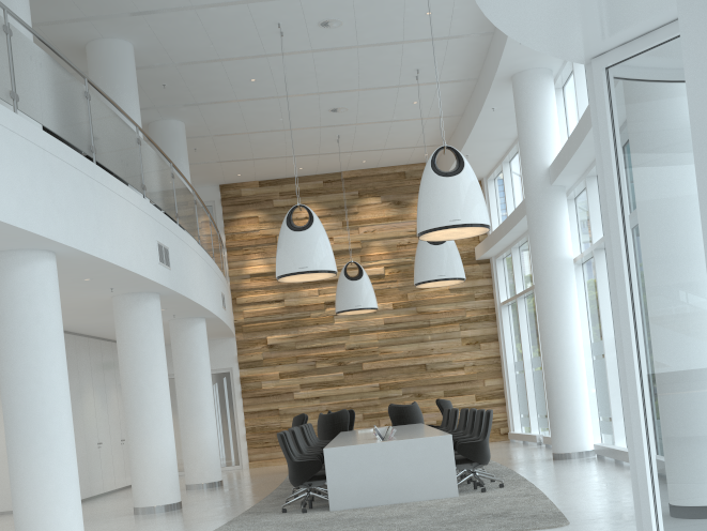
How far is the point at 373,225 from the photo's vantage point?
2262 centimetres

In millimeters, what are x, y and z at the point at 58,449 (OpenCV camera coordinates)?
(-2961, 1841, 9539)

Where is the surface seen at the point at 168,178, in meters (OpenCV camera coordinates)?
(-2.75, -1.27, 14.65)

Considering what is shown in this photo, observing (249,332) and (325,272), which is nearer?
(325,272)

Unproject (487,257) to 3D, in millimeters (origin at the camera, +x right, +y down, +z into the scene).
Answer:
(3111, -184, 22126)

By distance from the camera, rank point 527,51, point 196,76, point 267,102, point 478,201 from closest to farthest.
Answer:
1. point 478,201
2. point 527,51
3. point 196,76
4. point 267,102

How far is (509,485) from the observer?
11.4 meters

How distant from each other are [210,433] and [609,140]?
1264cm

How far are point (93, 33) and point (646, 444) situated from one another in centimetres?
1079

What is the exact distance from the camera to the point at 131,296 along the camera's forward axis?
1352cm

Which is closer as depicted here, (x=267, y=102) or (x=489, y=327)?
(x=267, y=102)

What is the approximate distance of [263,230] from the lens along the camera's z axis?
22749mm

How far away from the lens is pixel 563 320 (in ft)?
48.2

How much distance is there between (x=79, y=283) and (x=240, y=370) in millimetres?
10379

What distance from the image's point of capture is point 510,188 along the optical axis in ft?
68.0

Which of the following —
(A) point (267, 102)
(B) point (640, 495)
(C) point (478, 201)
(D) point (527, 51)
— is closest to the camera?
(B) point (640, 495)

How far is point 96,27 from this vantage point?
1368 centimetres

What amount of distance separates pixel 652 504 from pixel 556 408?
9287mm

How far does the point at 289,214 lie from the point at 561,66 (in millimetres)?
5071

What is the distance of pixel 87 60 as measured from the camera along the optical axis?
1425cm

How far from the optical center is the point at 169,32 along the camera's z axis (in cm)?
1408

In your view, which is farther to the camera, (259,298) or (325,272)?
(259,298)

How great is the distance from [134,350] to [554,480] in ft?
19.9
